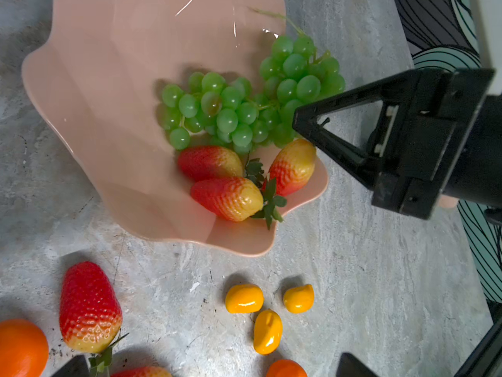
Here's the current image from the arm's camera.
If the arm picks up the tangerine at column 7, row 358 and sets it down on the red strawberry at column 202, row 161, is its sideways motion in the image leftward?

no

Pulling a string tight with the red strawberry at column 202, row 161 as the anchor and the paler strawberry at column 292, row 168 as the far end, which way does it stretch in the image, right or left?

right

If a grasp were aimed at the exact centre of this view, on which side of the gripper would the tangerine at column 7, row 358 be, right or left?

left

Which of the paler strawberry at column 292, row 168 or the tangerine at column 7, row 358 would a wiper moving downward from the image's top border reach sooner?

the paler strawberry

To close the sideways distance to the paler strawberry at column 292, row 168, should the arm shift right or left as seen by the wrist camera?

right

Advising a photographer using on-camera flash on two matching objects: which risks being underexposed, the red strawberry at column 202, row 161 or the tangerine at column 7, row 358?

the red strawberry

